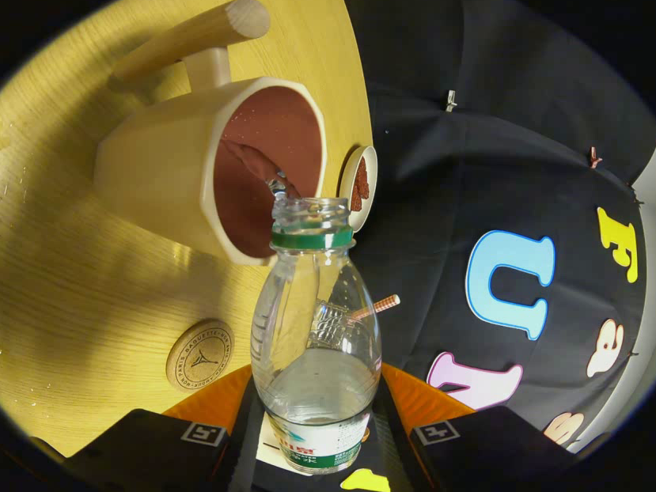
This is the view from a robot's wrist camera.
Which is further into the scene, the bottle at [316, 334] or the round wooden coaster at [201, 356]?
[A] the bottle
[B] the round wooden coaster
B
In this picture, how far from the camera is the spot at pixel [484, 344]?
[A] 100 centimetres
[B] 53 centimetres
B
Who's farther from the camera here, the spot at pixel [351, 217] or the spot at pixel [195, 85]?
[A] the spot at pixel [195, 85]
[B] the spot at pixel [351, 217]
B
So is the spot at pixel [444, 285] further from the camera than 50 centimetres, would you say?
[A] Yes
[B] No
A
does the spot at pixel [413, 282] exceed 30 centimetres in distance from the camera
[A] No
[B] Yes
B
